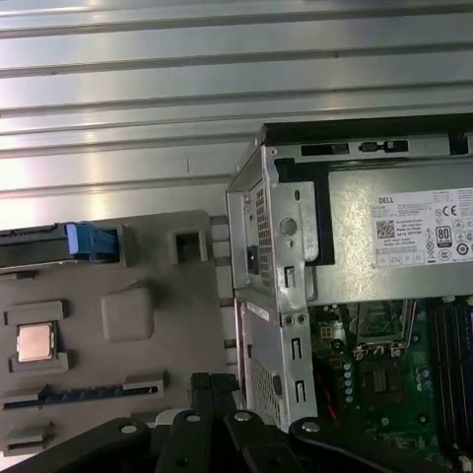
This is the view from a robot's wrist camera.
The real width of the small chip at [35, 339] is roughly 3.3 cm.
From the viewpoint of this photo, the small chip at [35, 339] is 35.6 cm away.
